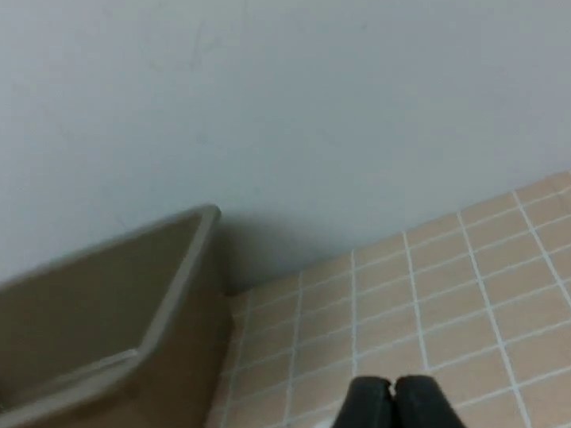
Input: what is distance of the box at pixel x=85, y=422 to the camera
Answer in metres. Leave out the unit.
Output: 0.428
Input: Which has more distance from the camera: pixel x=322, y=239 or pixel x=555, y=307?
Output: pixel x=322, y=239
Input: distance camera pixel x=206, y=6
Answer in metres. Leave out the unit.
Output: 0.546
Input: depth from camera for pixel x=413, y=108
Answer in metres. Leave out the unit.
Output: 0.563
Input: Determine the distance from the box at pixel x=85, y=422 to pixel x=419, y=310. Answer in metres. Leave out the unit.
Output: 0.222
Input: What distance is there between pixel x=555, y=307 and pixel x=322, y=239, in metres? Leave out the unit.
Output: 0.242
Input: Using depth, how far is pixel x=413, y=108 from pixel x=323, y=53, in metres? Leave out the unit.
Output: 0.082
